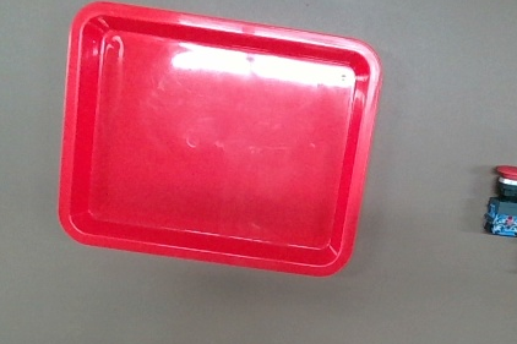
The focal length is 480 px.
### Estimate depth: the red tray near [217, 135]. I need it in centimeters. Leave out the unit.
54.2

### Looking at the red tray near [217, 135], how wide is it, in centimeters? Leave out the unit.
32.9

